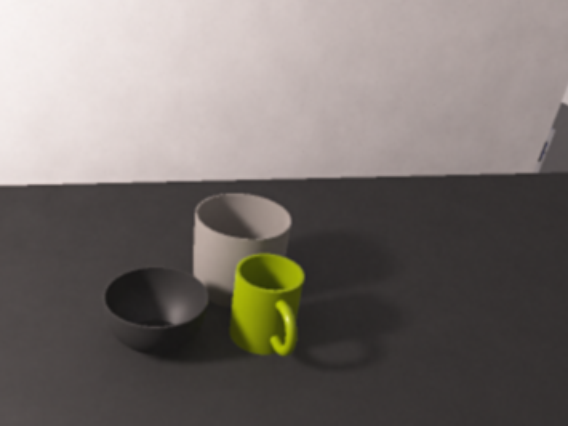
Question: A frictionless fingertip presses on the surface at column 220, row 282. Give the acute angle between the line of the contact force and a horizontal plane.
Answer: 3°

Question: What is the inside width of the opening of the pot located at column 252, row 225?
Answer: 102 millimeters

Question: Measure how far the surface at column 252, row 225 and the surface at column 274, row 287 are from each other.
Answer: 113 millimeters

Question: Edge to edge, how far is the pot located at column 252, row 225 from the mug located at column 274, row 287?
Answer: 7 millimeters

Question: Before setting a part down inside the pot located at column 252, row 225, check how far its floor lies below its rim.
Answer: 88 millimeters

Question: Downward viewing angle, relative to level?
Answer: 27°

